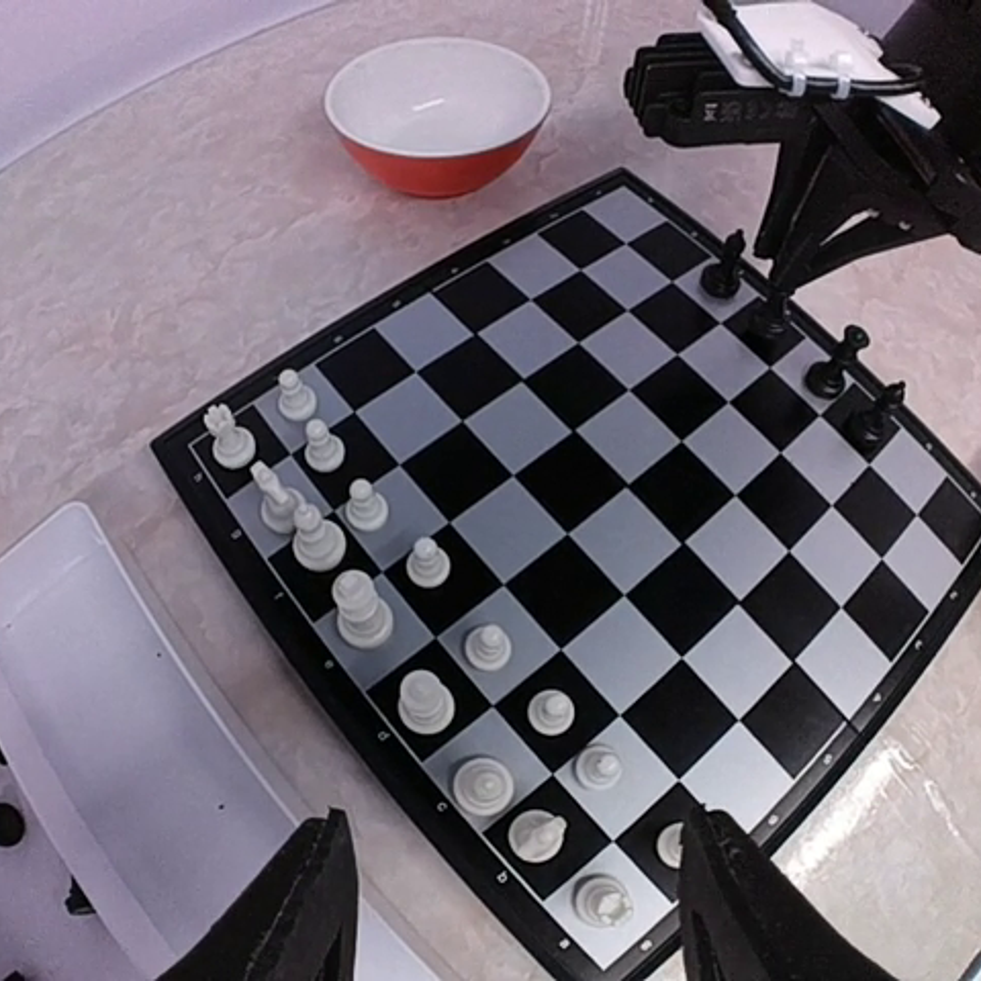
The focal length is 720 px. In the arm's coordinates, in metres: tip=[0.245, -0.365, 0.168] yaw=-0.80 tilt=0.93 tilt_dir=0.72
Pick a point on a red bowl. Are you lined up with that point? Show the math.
Red bowl: pixel (434, 113)
Where the gripper would land, going straight down: (486, 842)
Gap right in the picture ≈ -0.031 m
Gap up in the picture ≈ 0.369 m
Picture right, in the arm's axes = (cos(yaw), sin(yaw)) = (cos(-0.80), sin(-0.80)) = (0.697, -0.717)
Picture up, in the arm's axes = (-sin(yaw), cos(yaw)) = (0.717, 0.697)
Move = gap right * picture right + gap up * picture up = -0.031 * (0.697, -0.717) + 0.369 * (0.717, 0.697) = (0.243, 0.279) m
New position = tip + move = (0.245, -0.365) + (0.243, 0.279) = (0.488, -0.086) m
Distance to move = sqrt(0.243^2 + 0.279^2) = 0.370 m
Lined up (within 0.02 m)? 0.370 >= 0.02, so no
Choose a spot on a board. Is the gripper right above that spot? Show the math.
Board: pixel (734, 583)
Where the gripper would land, going straight down: (486, 842)
Gap right in the picture ≈ 0.096 m
Gap up in the picture ≈ 0.093 m
Picture right, in the arm's axes = (cos(yaw), sin(yaw)) = (cos(-0.80), sin(-0.80)) = (0.697, -0.717)
Picture up, in the arm's axes = (-sin(yaw), cos(yaw)) = (0.717, 0.697)
Move = gap right * picture right + gap up * picture up = 0.096 * (0.697, -0.717) + 0.093 * (0.717, 0.697) = (0.134, -0.004) m
New position = tip + move = (0.245, -0.365) + (0.134, -0.004) = (0.379, -0.369) m
Distance to move = sqrt(0.134^2 + (-0.004)^2) = 0.134 m
Lined up (within 0.02 m)? 0.134 >= 0.02, so no
